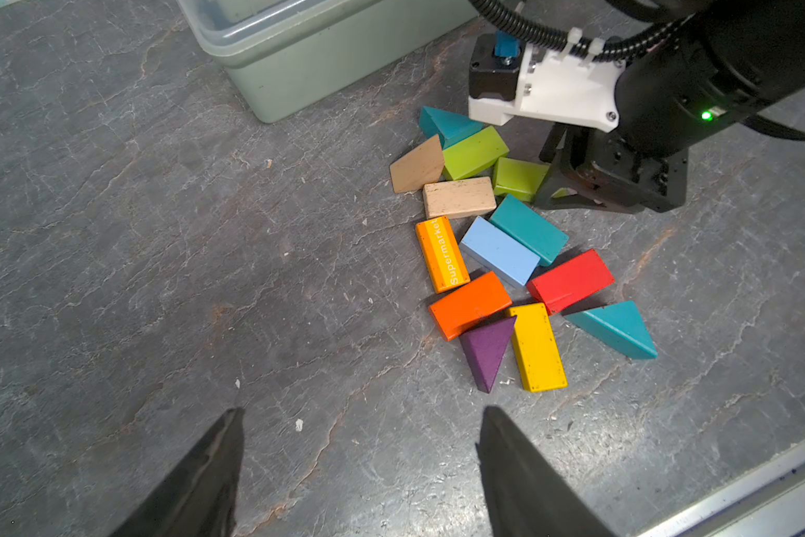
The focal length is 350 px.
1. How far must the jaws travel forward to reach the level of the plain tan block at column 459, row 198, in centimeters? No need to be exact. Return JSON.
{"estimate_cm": 23}
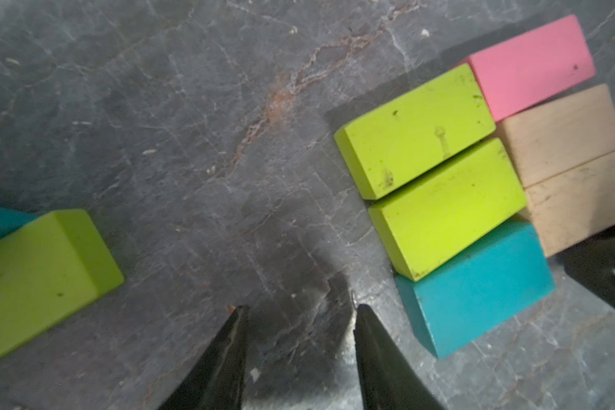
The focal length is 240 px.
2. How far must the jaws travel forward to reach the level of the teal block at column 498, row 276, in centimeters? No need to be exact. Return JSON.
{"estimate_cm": 1}
